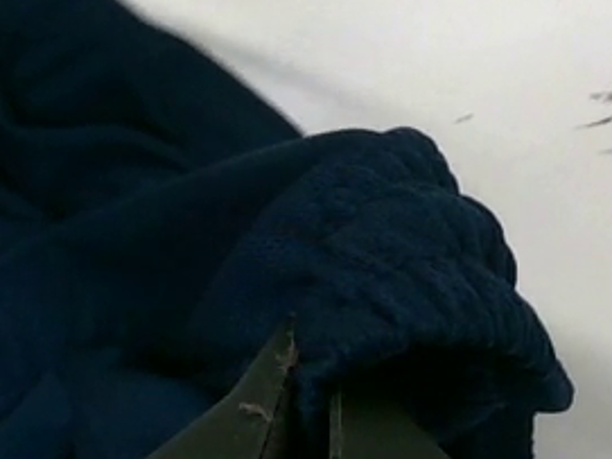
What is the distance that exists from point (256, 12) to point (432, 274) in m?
0.273

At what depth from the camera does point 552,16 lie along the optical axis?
0.367 metres

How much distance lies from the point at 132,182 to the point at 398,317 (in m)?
0.254

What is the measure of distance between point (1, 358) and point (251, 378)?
254 millimetres

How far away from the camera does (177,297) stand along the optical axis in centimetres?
33.3

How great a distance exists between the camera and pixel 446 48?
0.370 meters

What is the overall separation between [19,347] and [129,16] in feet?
0.463

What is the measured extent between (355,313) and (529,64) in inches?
10.64

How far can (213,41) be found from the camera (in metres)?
0.380

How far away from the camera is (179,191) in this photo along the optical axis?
330 mm

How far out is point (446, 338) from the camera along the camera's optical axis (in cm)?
12.0

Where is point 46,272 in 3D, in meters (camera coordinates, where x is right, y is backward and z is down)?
(-0.099, -0.346, 0.016)

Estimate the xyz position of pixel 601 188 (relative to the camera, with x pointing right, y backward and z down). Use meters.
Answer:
(0.121, -0.356, -0.017)

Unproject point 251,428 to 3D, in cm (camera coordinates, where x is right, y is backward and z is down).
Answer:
(-0.6, -9.7, 2.2)

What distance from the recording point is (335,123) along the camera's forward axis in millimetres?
370

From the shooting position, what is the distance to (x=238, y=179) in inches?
12.44

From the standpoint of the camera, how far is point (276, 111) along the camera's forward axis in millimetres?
367

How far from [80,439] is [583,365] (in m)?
0.197
